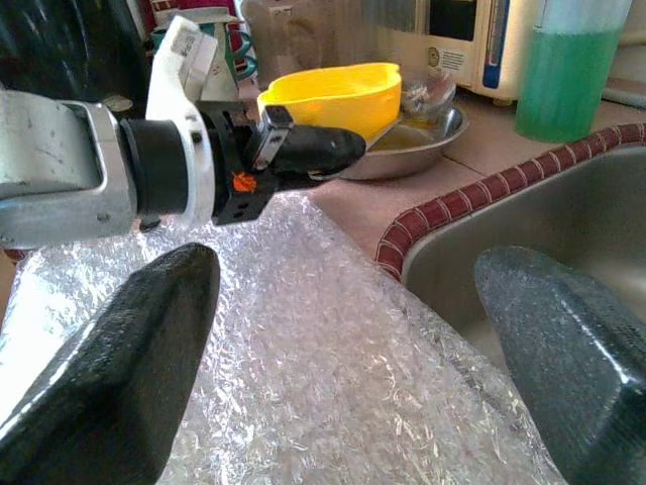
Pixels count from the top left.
[INFO] the point at 180,180 to the point at 238,455 depth separation: 5.7 cm
[INFO] more distant of the point at 538,395 / the point at 430,163: The point at 430,163
[INFO] the point at 430,163 ↔ the point at 511,354 distance: 24.5 cm
[INFO] the point at 202,60 depth: 22.2 cm
[INFO] depth at the point at 511,354: 8.5 cm
[INFO] distance the point at 238,455 to the point at 538,395: 9.5 cm
[INFO] depth reading for the point at 318,246: 21.8 cm
[INFO] the point at 318,246 → the point at 202,60 length: 12.0 cm
